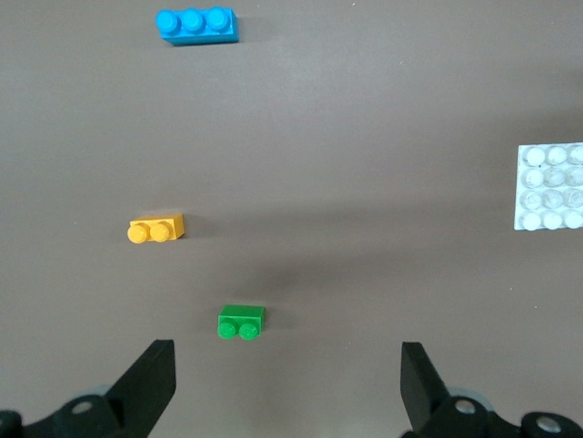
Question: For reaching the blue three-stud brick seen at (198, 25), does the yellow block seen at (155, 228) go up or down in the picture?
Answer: Up

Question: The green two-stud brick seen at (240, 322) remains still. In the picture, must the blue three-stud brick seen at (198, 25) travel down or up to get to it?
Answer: Down

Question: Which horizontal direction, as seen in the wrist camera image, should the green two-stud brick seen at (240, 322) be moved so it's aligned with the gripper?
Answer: Right

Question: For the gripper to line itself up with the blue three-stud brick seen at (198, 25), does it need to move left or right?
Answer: Left

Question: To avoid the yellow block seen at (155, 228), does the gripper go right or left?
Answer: Right

